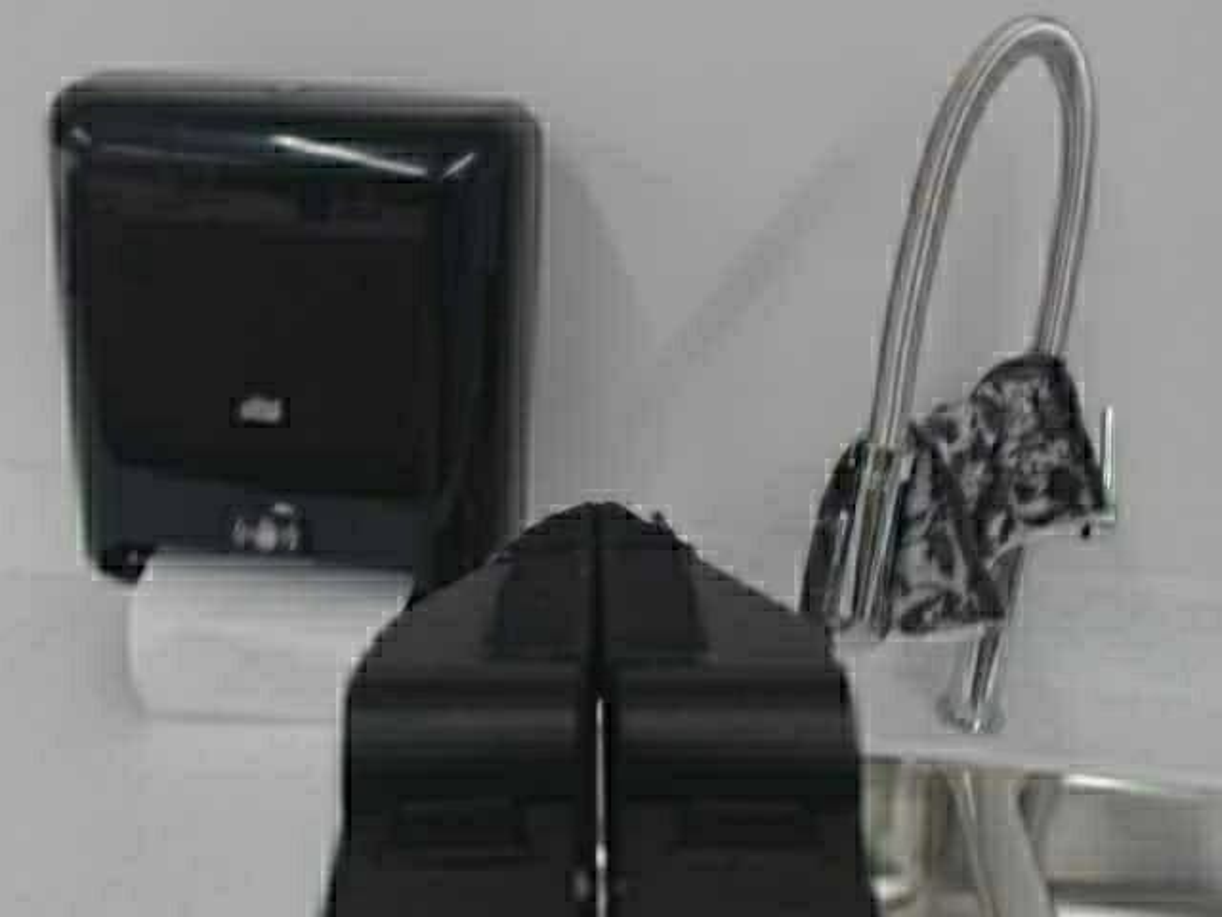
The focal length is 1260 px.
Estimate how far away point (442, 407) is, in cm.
80.6
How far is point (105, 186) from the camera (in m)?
0.772
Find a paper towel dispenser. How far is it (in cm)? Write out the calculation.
Location: (298, 262)
Endpoints: (67, 323), (526, 338)
Size in pixels = sqrt((526 - 67)^2 + (338 - 323)^2) = 459 px
Actual size ≈ 29.6 cm
Distance = focal length * actual size / size in pixels = 1260 * 29.6 / 459 = 81.3 cm
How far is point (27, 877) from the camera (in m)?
0.748
